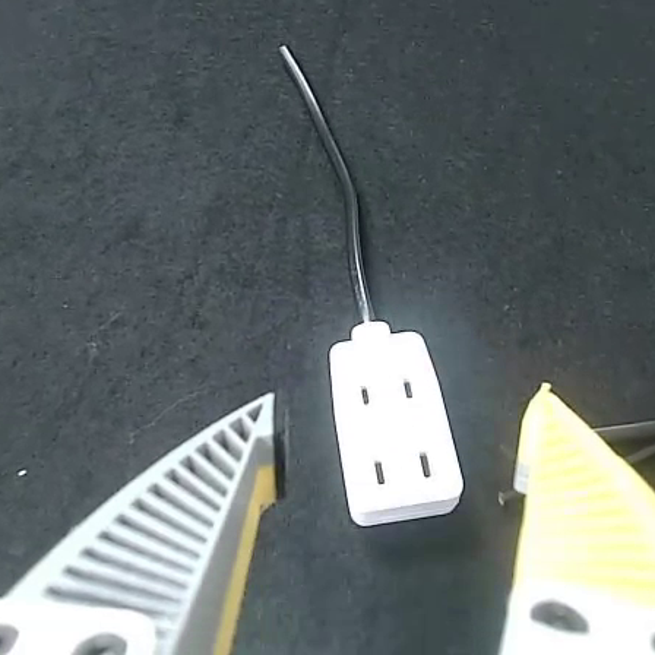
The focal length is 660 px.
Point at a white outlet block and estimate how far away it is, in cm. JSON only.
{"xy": [392, 429], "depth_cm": 16.7}
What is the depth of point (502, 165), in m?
0.23
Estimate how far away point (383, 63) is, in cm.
25.8
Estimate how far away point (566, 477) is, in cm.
9.6
